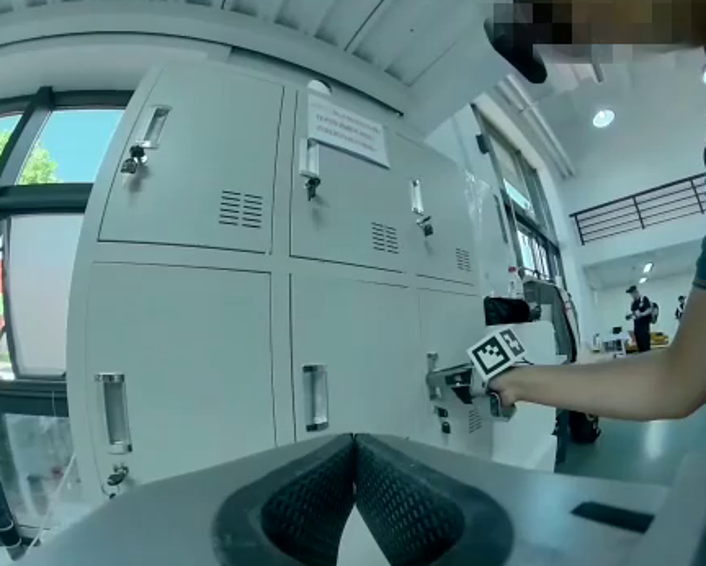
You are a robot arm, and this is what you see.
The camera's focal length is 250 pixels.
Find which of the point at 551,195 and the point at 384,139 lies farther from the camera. The point at 551,195.
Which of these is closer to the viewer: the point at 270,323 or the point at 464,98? The point at 270,323.
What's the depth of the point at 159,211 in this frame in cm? 31.3 cm.
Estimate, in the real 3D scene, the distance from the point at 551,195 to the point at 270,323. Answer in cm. 726.8 cm.
